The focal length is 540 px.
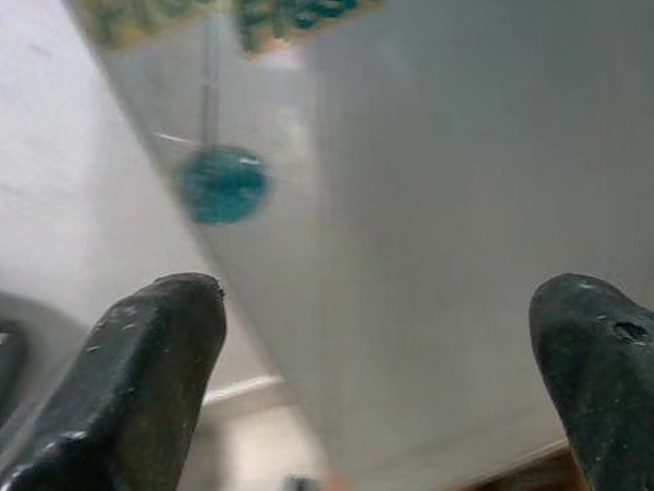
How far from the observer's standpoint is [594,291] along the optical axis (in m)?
0.09

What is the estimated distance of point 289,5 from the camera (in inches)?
16.05

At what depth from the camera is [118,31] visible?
402 millimetres

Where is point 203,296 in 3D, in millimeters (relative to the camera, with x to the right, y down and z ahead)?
(-22, 9, 95)

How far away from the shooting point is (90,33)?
0.40 meters

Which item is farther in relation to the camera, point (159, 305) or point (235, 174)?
point (235, 174)

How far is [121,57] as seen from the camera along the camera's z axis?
1.342ft

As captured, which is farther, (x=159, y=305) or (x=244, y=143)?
(x=244, y=143)

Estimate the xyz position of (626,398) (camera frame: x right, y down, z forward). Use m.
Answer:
(0.040, 0.020, 0.069)

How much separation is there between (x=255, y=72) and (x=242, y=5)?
46 millimetres

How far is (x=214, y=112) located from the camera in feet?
1.42

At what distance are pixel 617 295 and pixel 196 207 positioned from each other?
41.3 cm

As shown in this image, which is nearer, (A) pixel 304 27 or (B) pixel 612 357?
(B) pixel 612 357

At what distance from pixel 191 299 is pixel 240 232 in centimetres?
39.5

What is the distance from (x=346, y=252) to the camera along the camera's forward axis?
503 mm

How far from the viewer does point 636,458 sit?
0.07 m

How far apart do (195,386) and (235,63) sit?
37.2cm

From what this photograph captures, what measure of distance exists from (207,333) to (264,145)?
0.37m

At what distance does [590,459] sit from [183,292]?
68mm

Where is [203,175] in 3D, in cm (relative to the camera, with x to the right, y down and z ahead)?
(-10.1, -5.7, 45.3)

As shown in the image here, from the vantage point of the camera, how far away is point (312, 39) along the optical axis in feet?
1.38
